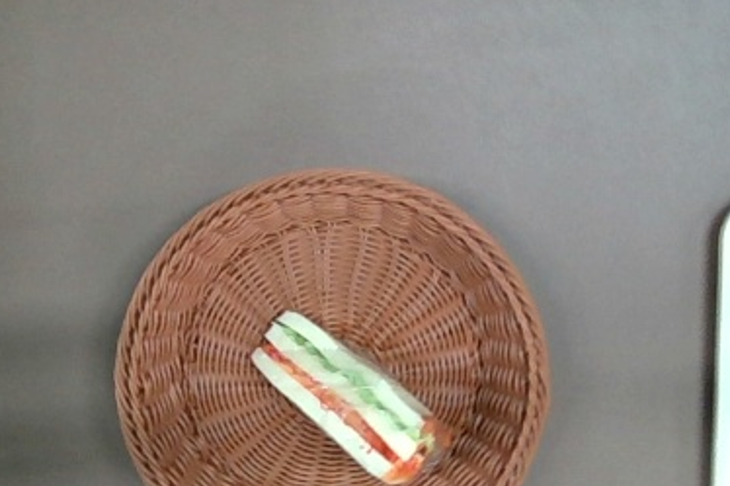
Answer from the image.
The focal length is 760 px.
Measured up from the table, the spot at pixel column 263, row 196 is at 5.6 cm.
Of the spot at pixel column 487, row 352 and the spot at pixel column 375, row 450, the spot at pixel column 487, row 352 is lower.
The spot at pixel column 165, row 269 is 5.4 cm above the table.
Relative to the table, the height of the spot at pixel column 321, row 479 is 1.8 cm.
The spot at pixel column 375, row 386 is 9.9 cm above the table.
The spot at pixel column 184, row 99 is 0.0 cm above the table.
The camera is 55.6 cm above the table.
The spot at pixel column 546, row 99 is 0.0 cm above the table.
